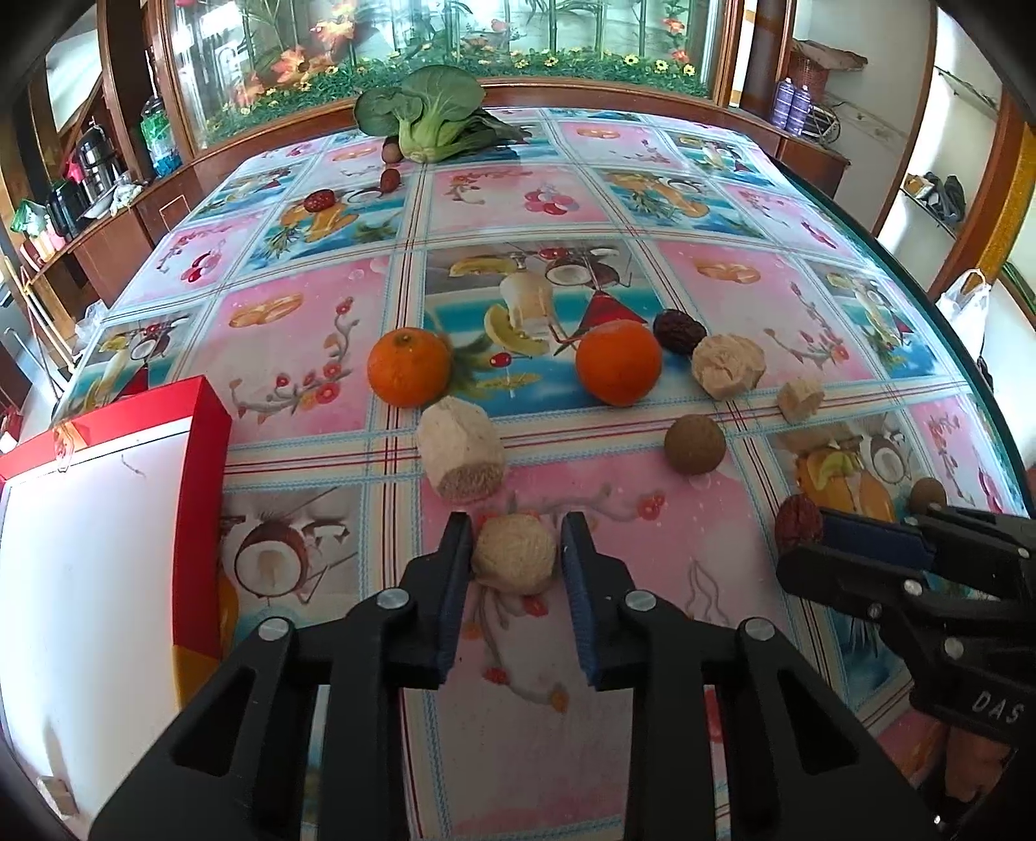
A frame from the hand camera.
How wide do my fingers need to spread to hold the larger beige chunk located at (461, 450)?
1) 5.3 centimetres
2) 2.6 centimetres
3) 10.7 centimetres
2
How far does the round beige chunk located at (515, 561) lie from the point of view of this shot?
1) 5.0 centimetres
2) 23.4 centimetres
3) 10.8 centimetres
3
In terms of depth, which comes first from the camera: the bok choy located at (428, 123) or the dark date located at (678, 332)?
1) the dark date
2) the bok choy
1
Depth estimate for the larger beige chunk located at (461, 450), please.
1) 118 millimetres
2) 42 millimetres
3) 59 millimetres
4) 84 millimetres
1
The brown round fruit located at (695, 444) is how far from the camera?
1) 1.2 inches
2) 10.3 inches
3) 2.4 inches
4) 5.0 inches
4
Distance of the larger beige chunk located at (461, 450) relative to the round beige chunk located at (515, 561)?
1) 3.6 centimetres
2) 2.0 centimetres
1
